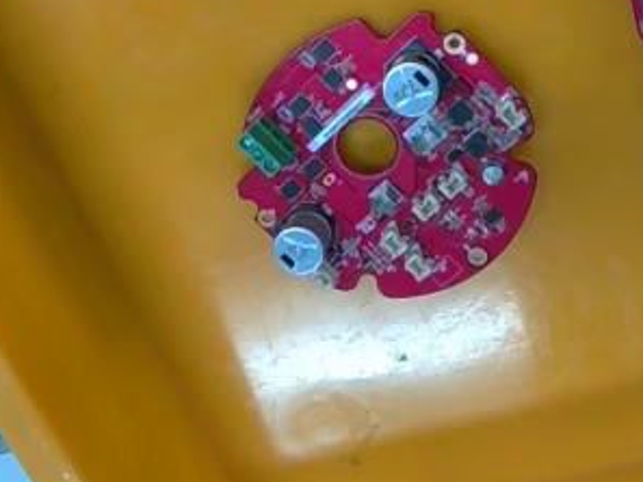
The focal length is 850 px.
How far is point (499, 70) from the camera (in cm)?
26.2
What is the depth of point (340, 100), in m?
0.27
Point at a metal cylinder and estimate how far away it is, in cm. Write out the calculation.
Pixel: (306, 241)
Opposite edges: (292, 272), (313, 209)
Apparent size = sqrt((313 - 292)**2 + (272 - 209)**2) = 66 px
Actual size ~ 2.1 cm
Distance from the camera = focal length * actual size / apparent size = 850 * 2.1 / 66 = 27.0 cm
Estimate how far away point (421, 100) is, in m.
0.24
